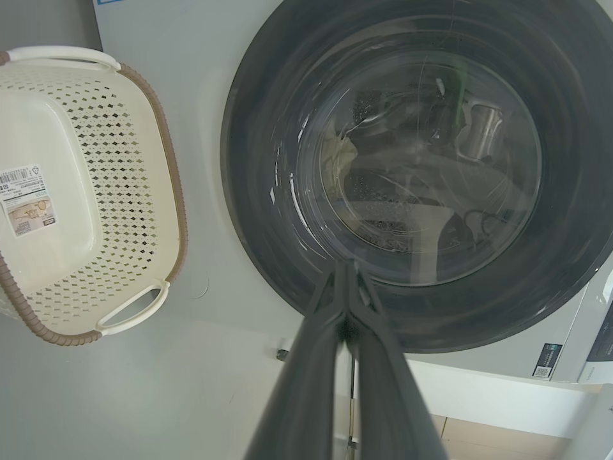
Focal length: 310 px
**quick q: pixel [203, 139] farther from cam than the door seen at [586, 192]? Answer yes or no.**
Yes

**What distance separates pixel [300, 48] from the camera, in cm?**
About 35.3 centimetres

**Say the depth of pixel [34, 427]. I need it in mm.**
About 462 millimetres

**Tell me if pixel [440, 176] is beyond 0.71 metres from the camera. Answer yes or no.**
No

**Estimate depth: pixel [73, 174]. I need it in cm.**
About 47.5 centimetres

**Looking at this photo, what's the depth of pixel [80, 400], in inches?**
About 20.7 inches

